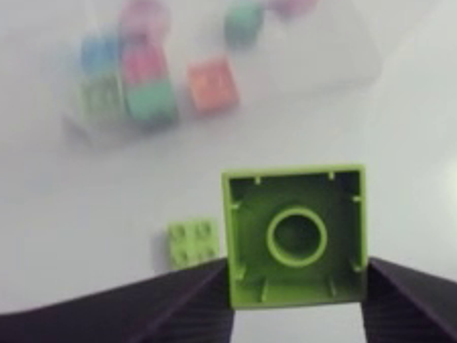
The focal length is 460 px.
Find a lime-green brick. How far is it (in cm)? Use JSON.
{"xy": [295, 236], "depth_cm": 10.8}
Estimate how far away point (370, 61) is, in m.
0.319
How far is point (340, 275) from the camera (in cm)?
10.7
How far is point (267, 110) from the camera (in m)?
0.335
